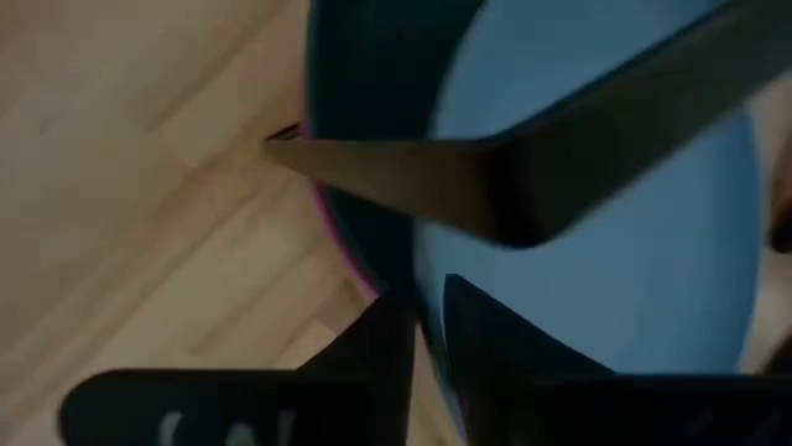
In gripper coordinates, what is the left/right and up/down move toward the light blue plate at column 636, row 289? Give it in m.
Right 0.100 m, down 0.035 m.
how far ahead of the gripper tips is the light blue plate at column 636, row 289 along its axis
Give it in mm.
67 mm.
